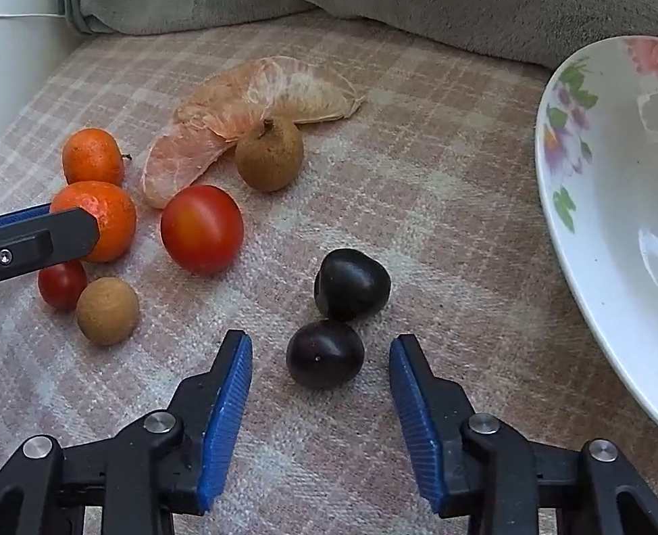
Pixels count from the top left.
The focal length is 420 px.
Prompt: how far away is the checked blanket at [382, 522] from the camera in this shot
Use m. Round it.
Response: 0.11

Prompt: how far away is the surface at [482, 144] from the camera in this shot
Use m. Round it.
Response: 0.16

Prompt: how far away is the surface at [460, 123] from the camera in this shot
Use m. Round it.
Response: 0.16

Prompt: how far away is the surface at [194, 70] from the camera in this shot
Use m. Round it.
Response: 0.22

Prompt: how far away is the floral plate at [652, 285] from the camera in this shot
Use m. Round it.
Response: 0.11

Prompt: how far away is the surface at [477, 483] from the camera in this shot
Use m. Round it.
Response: 0.06

